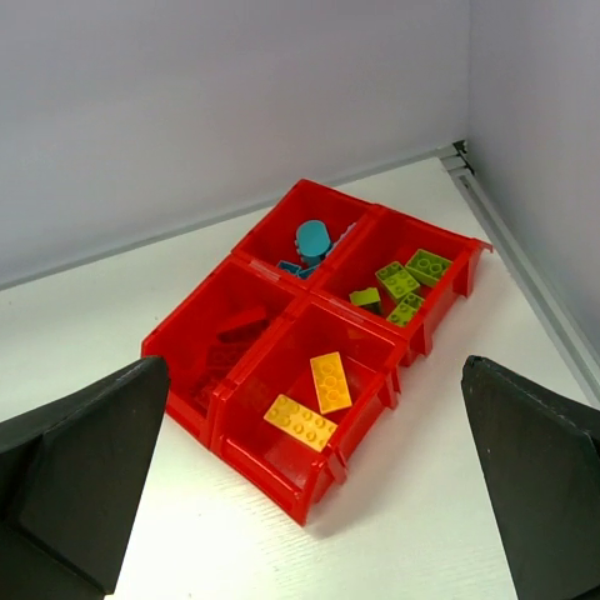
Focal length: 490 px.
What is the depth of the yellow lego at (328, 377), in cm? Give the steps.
Actual span ≈ 5.9 cm
Edge pixels: (323, 356), (337, 409)
Span in the image = √((337 − 323)² + (409 − 356)²) = 55 px
Depth = focal length × actual span ÷ span in the image = 490 × 5.9 ÷ 55 = 52.6 cm
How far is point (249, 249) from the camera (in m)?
0.579
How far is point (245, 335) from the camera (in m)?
0.565
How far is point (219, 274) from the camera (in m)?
0.552
